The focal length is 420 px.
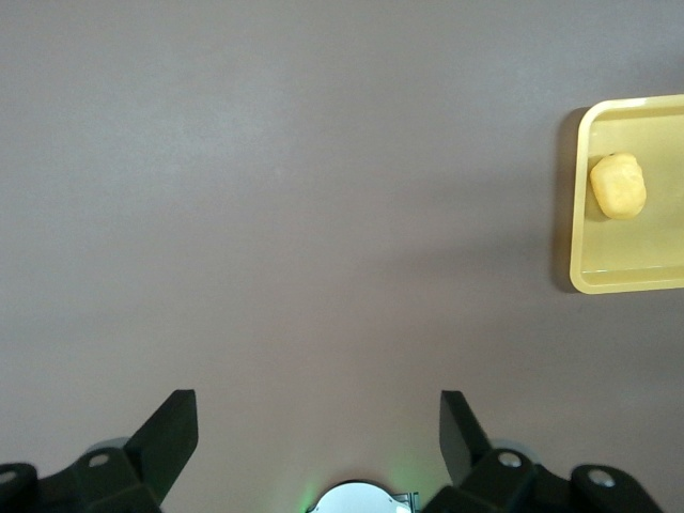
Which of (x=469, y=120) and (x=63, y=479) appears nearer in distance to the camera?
(x=63, y=479)

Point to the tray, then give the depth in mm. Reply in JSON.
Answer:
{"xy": [642, 251], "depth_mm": 592}

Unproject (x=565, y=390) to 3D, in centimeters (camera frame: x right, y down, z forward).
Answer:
(34.4, 20.2, 64.1)

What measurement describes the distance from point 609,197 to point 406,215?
0.883ft

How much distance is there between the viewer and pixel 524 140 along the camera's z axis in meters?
0.556

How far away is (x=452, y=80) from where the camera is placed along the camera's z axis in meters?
0.538

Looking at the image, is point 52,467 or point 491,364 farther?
point 52,467

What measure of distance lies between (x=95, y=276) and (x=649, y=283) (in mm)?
801

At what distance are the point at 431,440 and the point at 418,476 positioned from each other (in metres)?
0.070

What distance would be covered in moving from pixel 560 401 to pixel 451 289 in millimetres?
259

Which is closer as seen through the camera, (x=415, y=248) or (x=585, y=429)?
(x=415, y=248)

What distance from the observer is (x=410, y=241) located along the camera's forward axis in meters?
0.588

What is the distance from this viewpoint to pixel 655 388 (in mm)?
638

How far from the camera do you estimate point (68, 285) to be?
0.608 metres

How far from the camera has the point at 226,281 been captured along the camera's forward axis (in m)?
0.604

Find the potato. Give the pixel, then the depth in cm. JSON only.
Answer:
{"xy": [618, 184], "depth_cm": 54.5}

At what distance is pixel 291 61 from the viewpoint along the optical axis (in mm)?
535

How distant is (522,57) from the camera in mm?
531

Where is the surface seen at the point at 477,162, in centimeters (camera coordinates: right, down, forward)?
(18.0, -13.4, 56.3)
